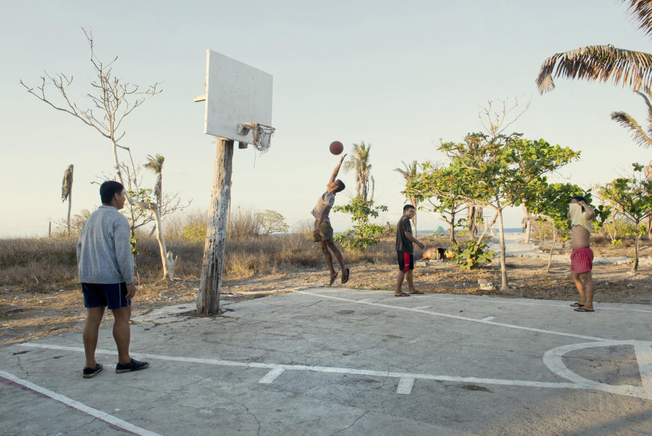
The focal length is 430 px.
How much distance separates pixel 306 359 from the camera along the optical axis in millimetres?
4535

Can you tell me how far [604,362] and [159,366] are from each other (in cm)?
449

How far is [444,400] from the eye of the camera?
11.1 ft

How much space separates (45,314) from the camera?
28.2 feet

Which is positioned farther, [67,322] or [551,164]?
[551,164]

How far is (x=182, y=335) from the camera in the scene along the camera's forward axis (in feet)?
18.9

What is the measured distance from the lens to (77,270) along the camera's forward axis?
14117 millimetres

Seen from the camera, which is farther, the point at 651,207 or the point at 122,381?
the point at 651,207

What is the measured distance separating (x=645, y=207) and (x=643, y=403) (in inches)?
396

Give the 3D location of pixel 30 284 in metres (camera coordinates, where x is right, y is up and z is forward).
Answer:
(-8.39, -1.89, 12.18)

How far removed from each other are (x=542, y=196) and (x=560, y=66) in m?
7.14

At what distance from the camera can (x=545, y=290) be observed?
32.5 feet

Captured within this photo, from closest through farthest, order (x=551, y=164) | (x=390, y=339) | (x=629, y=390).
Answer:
(x=629, y=390)
(x=390, y=339)
(x=551, y=164)

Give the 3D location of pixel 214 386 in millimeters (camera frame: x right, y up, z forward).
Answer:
(-988, -1499, 3812)

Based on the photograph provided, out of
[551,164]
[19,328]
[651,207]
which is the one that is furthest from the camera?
[651,207]

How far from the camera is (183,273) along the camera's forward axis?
14.4m

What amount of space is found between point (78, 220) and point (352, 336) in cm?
2204

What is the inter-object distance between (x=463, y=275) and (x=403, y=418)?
9.93 m

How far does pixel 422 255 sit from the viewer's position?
20.2m

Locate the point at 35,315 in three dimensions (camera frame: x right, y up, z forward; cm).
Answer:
(-572, -193, 845)

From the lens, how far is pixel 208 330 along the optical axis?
598cm

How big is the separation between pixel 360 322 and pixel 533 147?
5585mm

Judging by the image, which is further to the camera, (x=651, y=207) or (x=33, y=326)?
(x=651, y=207)
